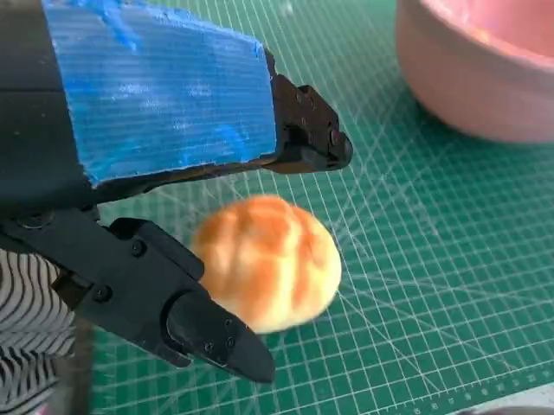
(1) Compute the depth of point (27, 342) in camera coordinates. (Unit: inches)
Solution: ~6.5 inches.
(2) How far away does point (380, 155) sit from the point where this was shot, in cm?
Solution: ~25.0 centimeters.
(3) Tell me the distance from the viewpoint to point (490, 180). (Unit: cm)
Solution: ~24.5 centimeters.
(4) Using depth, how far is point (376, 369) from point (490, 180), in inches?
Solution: ~6.4 inches.
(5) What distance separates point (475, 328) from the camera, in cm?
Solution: ~18.7 centimeters.
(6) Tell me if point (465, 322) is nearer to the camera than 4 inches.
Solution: Nope.
